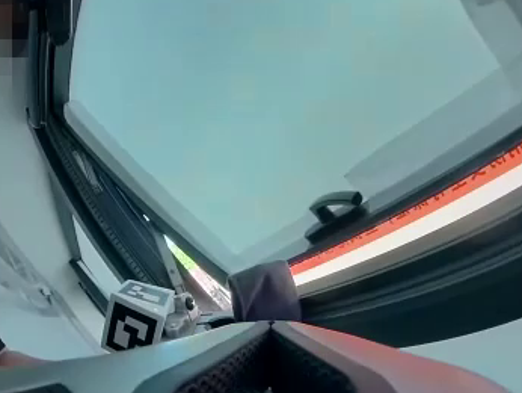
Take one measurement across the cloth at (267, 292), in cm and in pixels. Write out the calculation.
True size ≈ 7.7 cm
Opposite edges: (231, 297), (297, 289)
Size in the image = √((297 - 231)² + (297 - 289)²) = 66 px
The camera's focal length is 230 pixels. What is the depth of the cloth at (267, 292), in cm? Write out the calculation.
Depth = focal length × true size / size in the image = 230 × 7.7 / 66 = 26.8 cm
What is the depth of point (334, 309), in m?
0.236
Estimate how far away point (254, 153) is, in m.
0.392
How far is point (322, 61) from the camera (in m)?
0.263
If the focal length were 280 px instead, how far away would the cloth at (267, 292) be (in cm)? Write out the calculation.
Depth = focal length × true size / size in the image = 280 × 7.7 / 66 = 32.7 cm
